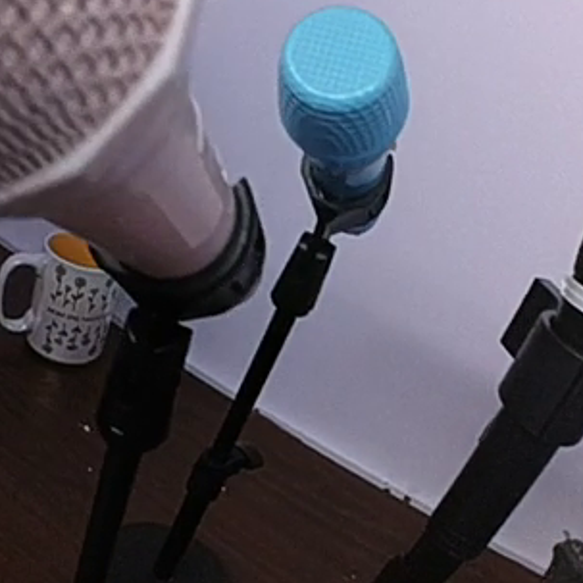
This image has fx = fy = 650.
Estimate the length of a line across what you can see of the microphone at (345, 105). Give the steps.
Real size ≈ 4.1 cm
Endpoints: (281, 115), (408, 97)
Size in pixels = sqrt((408 - 281)^2 + (115 - 97)^2) = 128 px
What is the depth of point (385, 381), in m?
0.664
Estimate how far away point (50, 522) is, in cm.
46.3
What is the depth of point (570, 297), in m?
0.247
